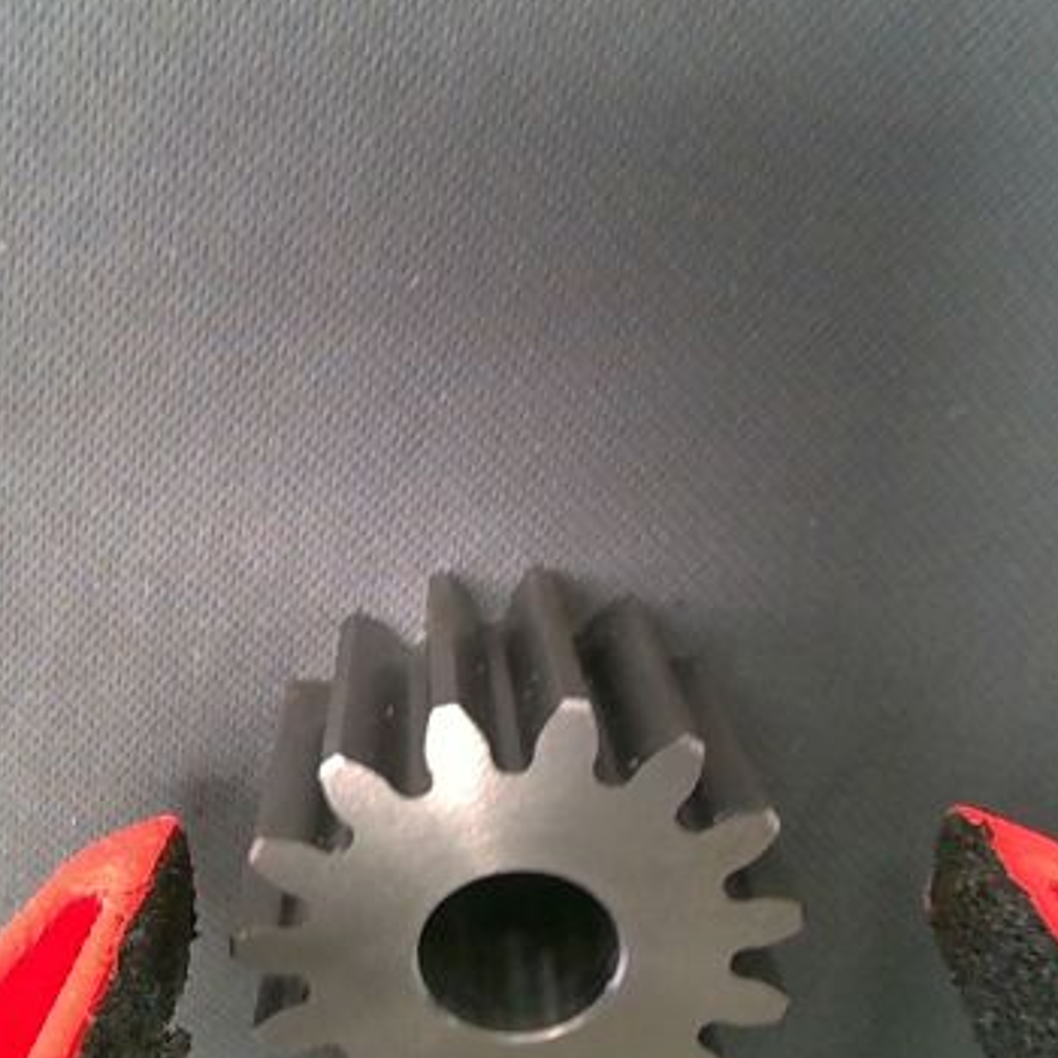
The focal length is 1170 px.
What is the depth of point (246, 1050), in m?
0.118
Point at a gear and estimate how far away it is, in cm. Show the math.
Pixel: (512, 814)
Opposite edges: (258, 1021), (728, 739)
Size in the image = √((728 - 258)² + (1021 - 739)²) = 548 px
True size ≈ 4.0 cm
Depth = focal length · true size / size in the image = 1170 · 4.0 / 548 = 8.5 cm
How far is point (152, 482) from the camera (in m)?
0.097
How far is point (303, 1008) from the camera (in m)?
0.084
